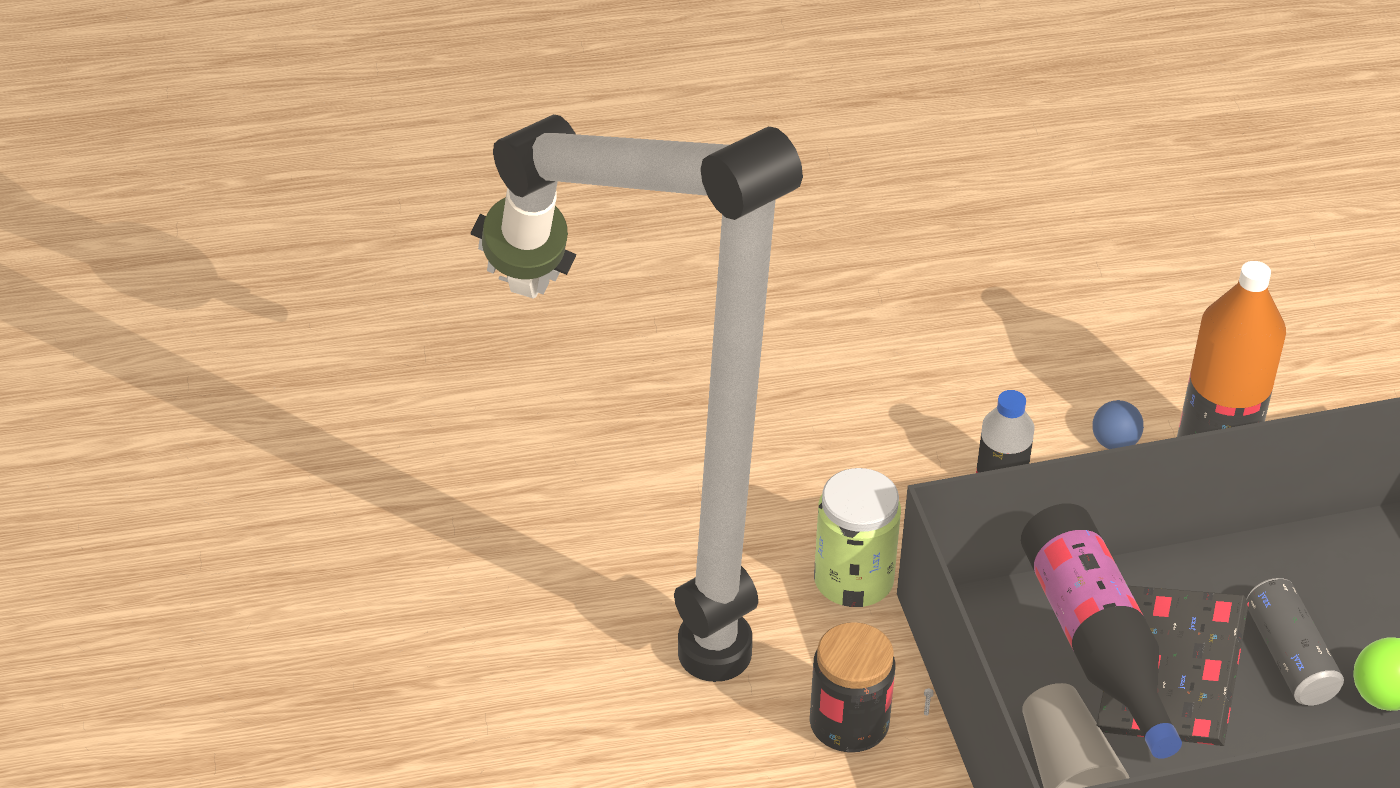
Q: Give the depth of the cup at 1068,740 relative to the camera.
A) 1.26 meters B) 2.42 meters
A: B
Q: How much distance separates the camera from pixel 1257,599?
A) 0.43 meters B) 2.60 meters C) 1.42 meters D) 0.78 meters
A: B
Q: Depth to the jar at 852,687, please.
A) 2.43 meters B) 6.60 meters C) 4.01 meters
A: A
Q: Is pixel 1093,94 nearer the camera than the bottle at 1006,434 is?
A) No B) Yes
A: A
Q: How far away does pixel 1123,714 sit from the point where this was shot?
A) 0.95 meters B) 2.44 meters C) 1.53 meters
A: B
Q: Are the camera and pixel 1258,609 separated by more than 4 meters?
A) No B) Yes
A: A
